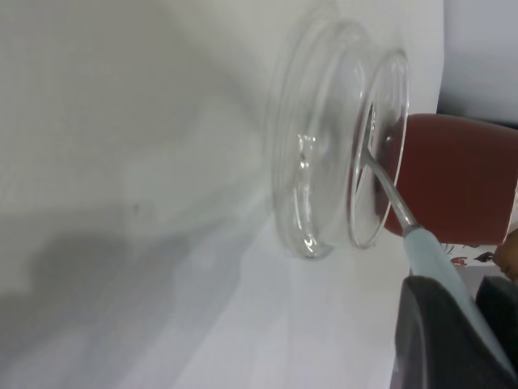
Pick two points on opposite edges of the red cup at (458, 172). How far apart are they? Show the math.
Actual size ≈ 8.4 cm
Edges: (447, 242), (467, 120)
Size in pixels = √((467 − 447)² + (242 − 120)²) = 124 px
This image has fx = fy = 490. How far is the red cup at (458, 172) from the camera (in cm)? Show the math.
Distance = focal length × actual size / size in pixels = 490 × 8.4 / 124 = 33.2 cm
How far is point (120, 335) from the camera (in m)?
0.110
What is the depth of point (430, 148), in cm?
32.5
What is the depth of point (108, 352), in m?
0.106
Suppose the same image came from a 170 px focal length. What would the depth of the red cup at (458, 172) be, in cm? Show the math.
Distance = focal length × actual size / size in pixels = 170 × 8.4 / 124 = 11.5 cm
